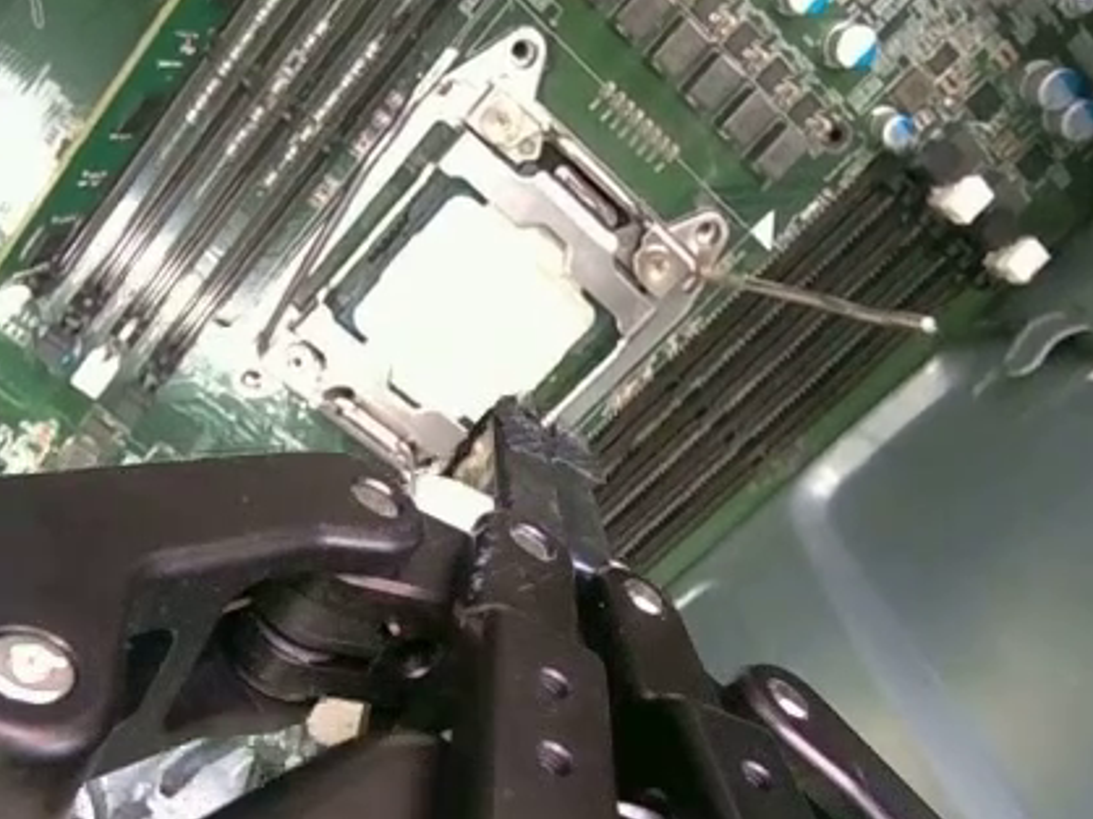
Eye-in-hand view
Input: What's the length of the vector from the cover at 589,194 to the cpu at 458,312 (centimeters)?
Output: 3.7 centimetres
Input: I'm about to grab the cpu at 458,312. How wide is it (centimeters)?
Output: 4.7 centimetres
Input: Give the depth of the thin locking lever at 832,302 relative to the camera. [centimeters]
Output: 23.4 centimetres
